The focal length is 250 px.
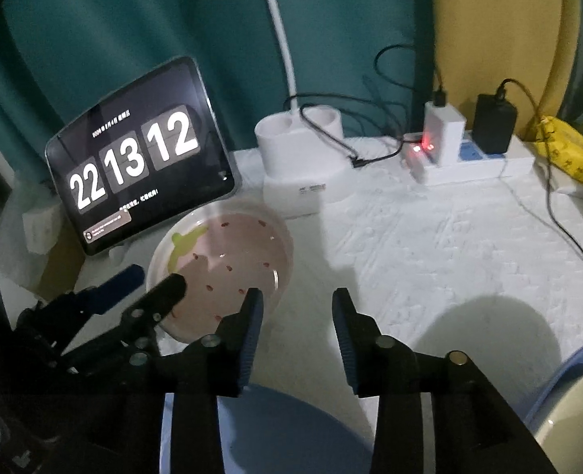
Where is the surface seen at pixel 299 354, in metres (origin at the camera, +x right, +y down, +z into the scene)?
(0.006, 0.090, 0.175)

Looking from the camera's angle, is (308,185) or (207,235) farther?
(308,185)

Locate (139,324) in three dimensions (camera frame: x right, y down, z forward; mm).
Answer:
(-80, 46, 107)

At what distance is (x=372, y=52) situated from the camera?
0.210 metres

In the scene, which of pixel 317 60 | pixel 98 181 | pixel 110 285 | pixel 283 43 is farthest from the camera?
pixel 98 181

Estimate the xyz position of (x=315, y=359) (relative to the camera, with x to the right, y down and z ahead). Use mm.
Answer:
(17, 92, 170)

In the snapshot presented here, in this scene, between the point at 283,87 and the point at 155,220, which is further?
the point at 155,220

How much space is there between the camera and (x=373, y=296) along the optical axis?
18.9 cm

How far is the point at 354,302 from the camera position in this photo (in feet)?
0.623

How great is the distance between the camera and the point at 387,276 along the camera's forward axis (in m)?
0.196

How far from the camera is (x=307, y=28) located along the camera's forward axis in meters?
0.179

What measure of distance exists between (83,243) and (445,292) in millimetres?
422

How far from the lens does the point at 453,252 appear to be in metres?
0.190

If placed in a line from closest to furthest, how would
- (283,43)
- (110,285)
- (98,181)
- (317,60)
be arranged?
(110,285) → (283,43) → (317,60) → (98,181)

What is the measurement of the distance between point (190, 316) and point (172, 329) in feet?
0.103

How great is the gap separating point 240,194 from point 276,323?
16.0 centimetres

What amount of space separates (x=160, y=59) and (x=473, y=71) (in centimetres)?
37.9

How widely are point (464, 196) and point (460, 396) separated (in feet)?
0.772

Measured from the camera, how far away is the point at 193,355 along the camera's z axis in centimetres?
7.2

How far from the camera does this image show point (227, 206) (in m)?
0.206

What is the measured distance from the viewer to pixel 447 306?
0.167m

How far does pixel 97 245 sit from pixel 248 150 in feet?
0.826
